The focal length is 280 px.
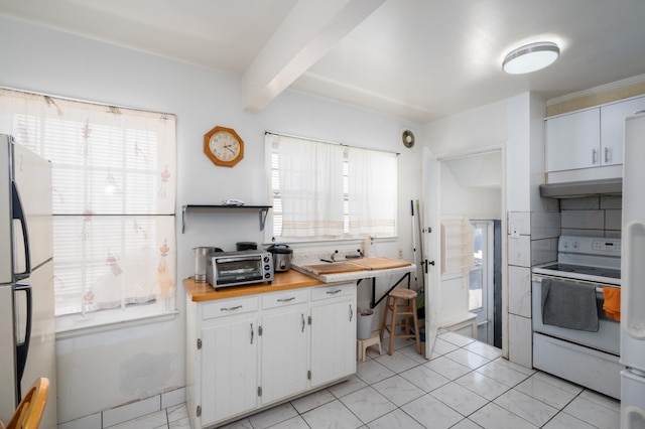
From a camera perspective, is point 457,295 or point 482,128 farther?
point 457,295

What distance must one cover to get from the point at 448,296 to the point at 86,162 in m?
4.22

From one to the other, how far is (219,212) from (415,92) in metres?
2.27

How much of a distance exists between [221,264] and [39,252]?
3.12 feet

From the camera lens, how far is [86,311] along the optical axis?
1.95m

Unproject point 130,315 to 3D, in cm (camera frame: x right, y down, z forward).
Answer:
(-143, 76, 209)

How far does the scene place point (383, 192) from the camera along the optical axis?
344 cm

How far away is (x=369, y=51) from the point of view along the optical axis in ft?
6.99

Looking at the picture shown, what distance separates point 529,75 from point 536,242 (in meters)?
1.58

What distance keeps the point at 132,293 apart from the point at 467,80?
3.35 metres

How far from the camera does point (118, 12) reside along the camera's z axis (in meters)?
1.73

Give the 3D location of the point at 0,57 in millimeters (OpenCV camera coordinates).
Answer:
(-2000, -974, 1740)

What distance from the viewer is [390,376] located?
2.66m

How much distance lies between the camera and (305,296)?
2.26 m

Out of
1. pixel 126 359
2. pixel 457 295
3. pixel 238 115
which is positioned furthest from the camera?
pixel 457 295

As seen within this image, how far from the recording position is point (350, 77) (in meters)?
2.53

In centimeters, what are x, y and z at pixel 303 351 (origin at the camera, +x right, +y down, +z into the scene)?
(-15, 110, 223)

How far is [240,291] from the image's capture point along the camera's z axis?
1.99 m

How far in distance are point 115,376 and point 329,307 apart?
1.64m

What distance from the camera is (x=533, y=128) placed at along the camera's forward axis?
282cm

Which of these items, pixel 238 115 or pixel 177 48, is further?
pixel 238 115

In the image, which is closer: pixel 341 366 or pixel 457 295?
pixel 341 366

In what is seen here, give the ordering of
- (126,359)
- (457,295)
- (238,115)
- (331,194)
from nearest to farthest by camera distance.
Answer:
(126,359) → (238,115) → (331,194) → (457,295)
